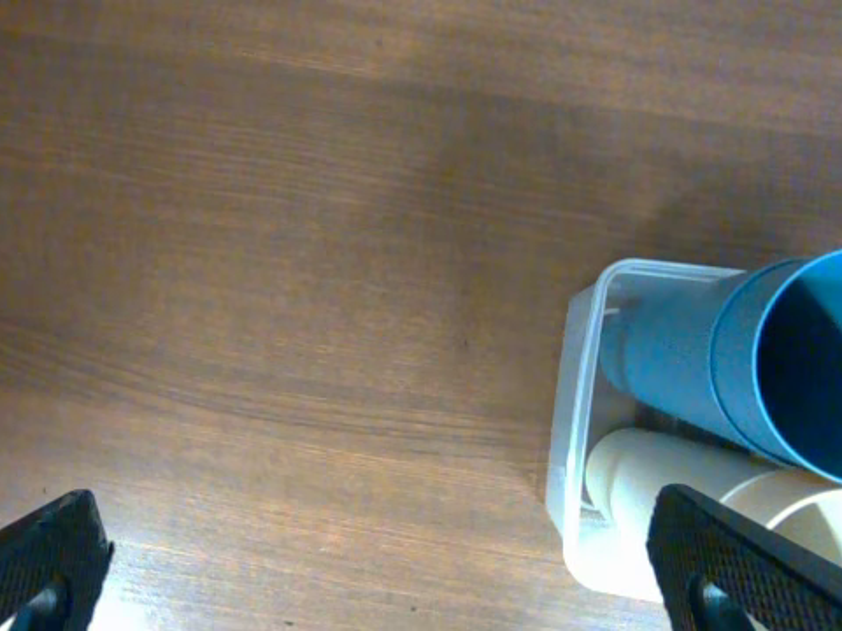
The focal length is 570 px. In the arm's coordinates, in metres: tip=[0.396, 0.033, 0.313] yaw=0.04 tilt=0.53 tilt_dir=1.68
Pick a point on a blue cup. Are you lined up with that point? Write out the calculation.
Blue cup: at (786, 356)
Going straight down, the gripper lands at: (401, 396)
Error right in the image ≈ 0.205 m
Error up in the image ≈ 0.029 m
Image right, in the arm's axes = (cos(yaw), sin(yaw)) = (cos(0.04), sin(0.04)) = (0.999, 0.040)
Image up, in the arm's axes = (-sin(yaw), cos(yaw)) = (-0.040, 0.999)
Move = error right × image right + error up × image up = 0.205 × (0.999, 0.040) + 0.029 × (-0.040, 0.999) = (0.204, 0.037) m
Target = tip + move = (0.396, 0.033) + (0.204, 0.037) = (0.600, 0.070) m
Distance to move = √(0.204² + 0.037²) = 0.207 m
Lined up (within 0.02 m)? 0.207 ≥ 0.02, so no
